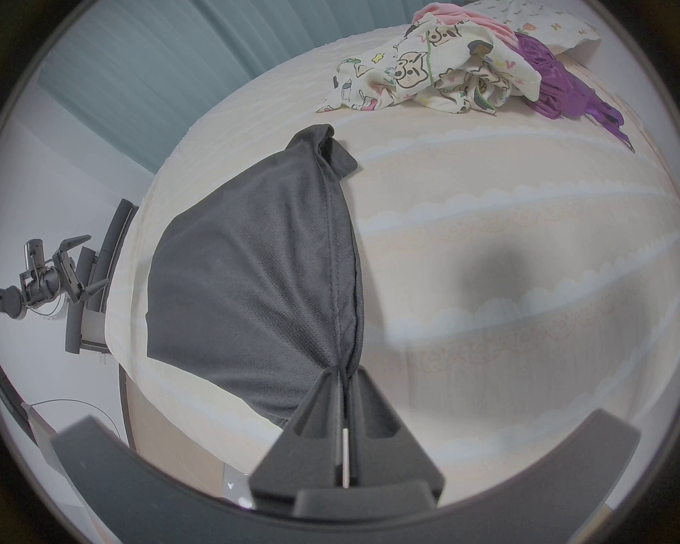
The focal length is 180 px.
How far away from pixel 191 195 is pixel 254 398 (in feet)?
1.258

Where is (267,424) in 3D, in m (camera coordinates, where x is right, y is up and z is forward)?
(-0.054, -0.115, 0.109)

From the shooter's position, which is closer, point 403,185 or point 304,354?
point 304,354

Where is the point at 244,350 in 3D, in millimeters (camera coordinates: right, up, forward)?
(-69, -56, 118)

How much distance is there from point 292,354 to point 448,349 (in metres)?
0.093

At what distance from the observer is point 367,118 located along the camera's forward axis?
0.566 ft

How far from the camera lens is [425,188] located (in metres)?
0.125

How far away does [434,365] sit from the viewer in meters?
0.091

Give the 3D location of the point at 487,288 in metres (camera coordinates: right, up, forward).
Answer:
(0.089, -0.010, 0.092)

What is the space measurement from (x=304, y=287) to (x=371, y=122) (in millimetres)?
193

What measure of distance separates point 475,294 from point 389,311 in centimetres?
5.4

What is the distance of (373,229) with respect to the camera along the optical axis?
130 millimetres

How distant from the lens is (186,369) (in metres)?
0.134

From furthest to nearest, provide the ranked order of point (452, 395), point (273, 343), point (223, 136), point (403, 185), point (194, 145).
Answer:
point (194, 145) → point (223, 136) → point (403, 185) → point (273, 343) → point (452, 395)

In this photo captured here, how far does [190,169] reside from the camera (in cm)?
36.5

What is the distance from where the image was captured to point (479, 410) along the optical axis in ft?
0.238

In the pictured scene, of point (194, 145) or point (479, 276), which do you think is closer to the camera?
point (479, 276)

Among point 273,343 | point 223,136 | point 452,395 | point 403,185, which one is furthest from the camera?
point 223,136

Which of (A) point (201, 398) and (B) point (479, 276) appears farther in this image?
(A) point (201, 398)

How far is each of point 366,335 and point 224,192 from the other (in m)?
0.212

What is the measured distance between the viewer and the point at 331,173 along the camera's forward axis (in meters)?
0.140

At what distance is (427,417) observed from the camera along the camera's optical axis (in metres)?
0.082

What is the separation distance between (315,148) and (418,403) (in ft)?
0.671
